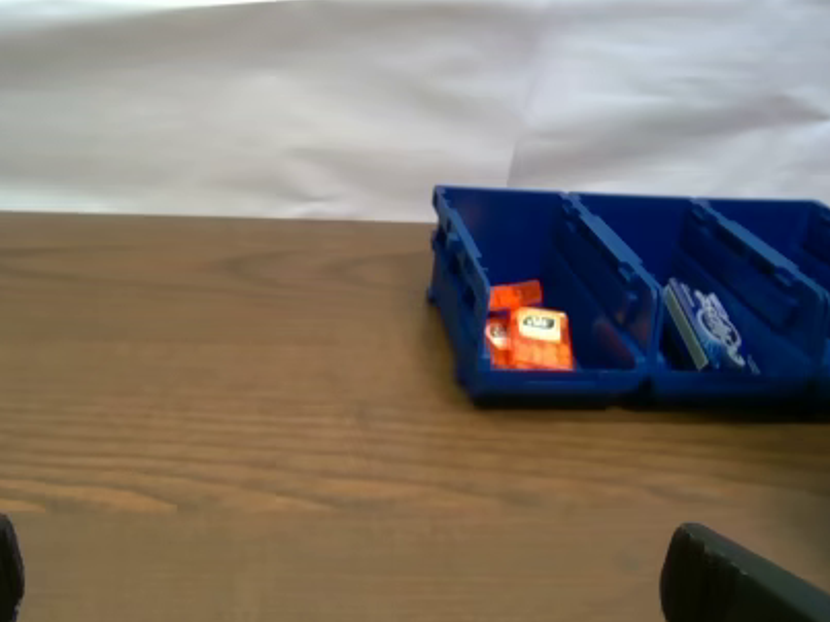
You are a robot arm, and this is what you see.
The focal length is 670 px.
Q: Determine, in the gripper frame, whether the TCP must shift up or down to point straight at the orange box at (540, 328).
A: down
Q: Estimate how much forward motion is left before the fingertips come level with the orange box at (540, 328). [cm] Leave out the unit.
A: 30.3
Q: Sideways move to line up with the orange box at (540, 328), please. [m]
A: right by 0.112
